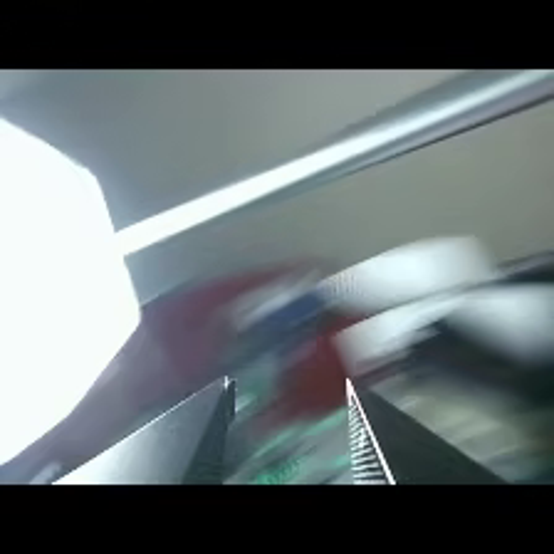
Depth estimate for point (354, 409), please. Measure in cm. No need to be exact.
15 centimeters
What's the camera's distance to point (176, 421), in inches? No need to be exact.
5 inches
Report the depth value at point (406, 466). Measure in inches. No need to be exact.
4 inches
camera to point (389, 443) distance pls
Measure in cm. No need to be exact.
12 centimeters
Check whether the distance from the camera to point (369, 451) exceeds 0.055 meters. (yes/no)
Yes
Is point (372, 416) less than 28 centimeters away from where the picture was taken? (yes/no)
Yes
